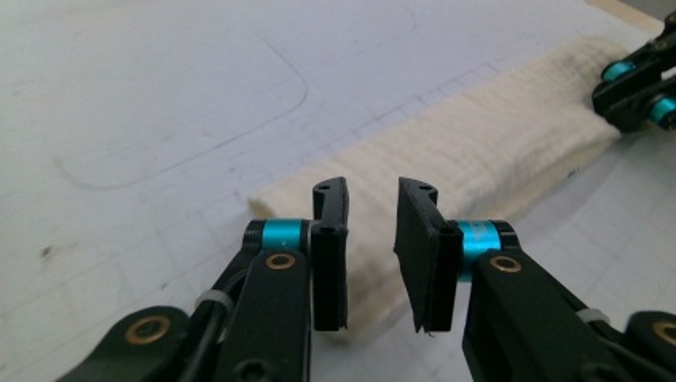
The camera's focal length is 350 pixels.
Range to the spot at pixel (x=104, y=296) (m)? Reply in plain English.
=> From where the picture was taken, the spot at pixel (x=104, y=296) is about 0.137 metres away.
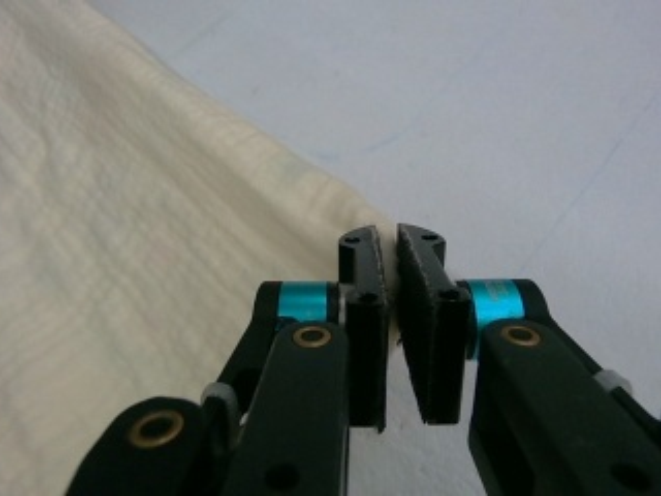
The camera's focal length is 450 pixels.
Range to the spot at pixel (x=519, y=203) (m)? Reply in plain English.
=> From where the picture was taken, the spot at pixel (x=519, y=203) is about 0.162 metres away.
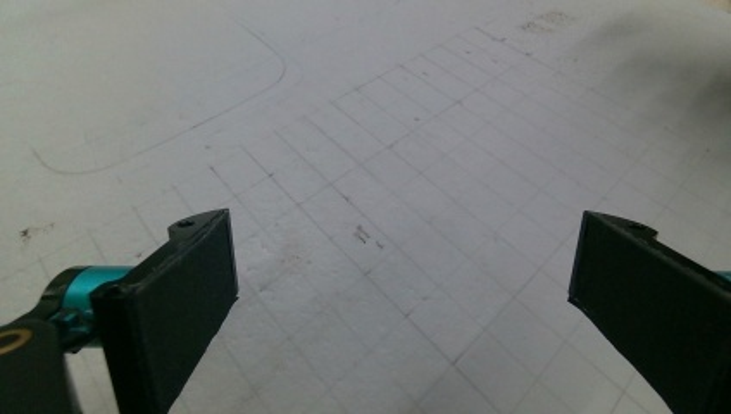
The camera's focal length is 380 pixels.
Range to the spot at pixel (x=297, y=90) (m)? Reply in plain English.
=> From where the picture was taken, the spot at pixel (x=297, y=90) is about 0.226 metres away.
